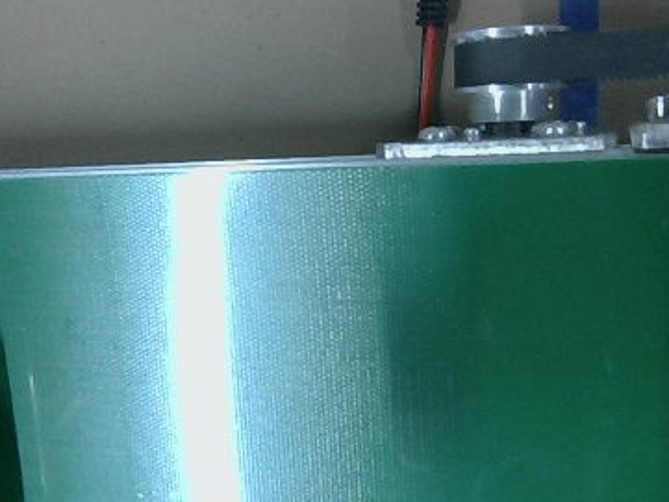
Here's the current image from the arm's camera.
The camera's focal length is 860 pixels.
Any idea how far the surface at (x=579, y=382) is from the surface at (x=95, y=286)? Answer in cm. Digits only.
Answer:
11.6
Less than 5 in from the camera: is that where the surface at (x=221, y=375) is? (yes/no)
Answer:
no
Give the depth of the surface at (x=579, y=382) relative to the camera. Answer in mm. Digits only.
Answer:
181
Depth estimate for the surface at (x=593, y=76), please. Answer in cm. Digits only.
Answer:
18.8
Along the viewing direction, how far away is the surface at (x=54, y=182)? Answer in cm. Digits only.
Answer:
20.9
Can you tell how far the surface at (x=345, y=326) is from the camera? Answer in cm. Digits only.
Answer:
19.4
